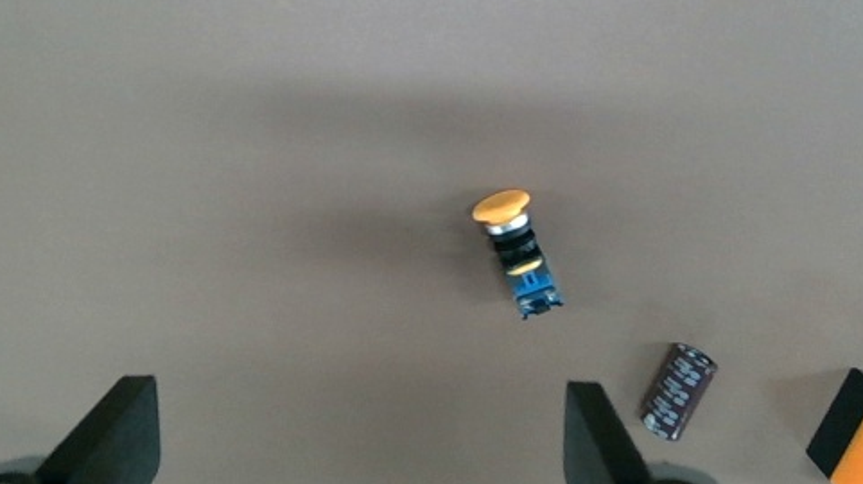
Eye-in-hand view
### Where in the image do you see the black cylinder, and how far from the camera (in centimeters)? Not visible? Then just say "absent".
(677, 388), 47.4 cm

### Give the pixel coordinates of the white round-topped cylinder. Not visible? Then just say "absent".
absent

